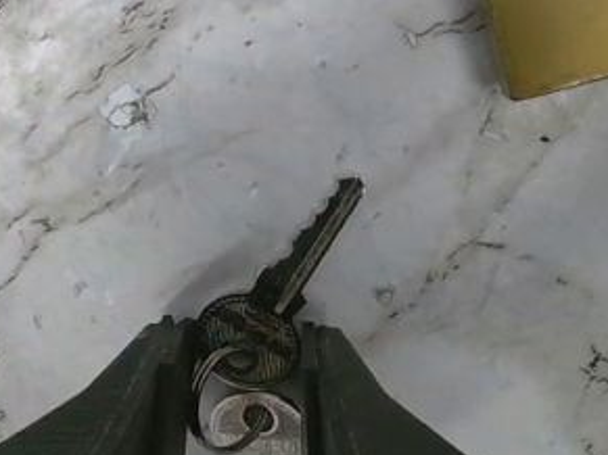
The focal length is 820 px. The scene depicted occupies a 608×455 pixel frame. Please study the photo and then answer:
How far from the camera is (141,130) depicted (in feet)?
0.458

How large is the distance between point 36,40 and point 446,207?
0.075m

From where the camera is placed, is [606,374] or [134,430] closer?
[134,430]

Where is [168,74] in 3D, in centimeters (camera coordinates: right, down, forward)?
(-2.3, -2.6, 13.7)

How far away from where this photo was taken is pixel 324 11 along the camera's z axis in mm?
134

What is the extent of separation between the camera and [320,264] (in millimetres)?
147

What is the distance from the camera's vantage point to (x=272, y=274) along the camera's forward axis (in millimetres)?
147

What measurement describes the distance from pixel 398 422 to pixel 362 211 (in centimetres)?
5.5

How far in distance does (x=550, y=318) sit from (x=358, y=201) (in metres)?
0.043

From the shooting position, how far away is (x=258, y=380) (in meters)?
0.143

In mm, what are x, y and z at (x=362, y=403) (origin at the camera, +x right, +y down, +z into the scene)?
(7, 22, 102)

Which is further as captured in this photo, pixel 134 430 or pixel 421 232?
pixel 421 232

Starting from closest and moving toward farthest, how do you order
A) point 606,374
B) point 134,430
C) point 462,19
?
point 134,430 → point 462,19 → point 606,374

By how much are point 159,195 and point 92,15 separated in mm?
32

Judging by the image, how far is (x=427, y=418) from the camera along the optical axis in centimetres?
15.8

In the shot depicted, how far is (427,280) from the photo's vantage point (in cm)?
14.9

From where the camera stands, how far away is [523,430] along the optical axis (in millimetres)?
159

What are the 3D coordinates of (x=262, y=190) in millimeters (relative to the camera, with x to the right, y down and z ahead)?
(-7, -6, 143)

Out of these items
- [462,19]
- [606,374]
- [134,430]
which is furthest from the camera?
[606,374]

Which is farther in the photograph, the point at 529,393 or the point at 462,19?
the point at 529,393

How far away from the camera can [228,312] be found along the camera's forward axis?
0.145m

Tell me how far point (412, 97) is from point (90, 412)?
0.074 meters

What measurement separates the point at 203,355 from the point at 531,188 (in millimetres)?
65
